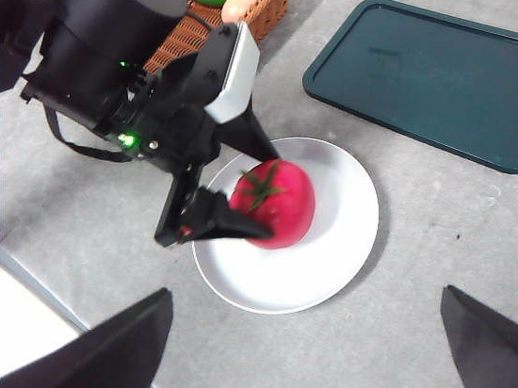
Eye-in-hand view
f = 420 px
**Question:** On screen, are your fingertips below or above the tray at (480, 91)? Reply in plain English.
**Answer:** In the shot, the fingertips are below the tray at (480, 91).

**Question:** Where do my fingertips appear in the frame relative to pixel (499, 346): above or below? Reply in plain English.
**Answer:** In the frame, the fingertips are above pixel (499, 346).

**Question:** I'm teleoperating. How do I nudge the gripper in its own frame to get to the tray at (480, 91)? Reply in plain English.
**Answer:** Shift 17.7 cm to the right, 1.6 cm up and 34.1 cm forward.

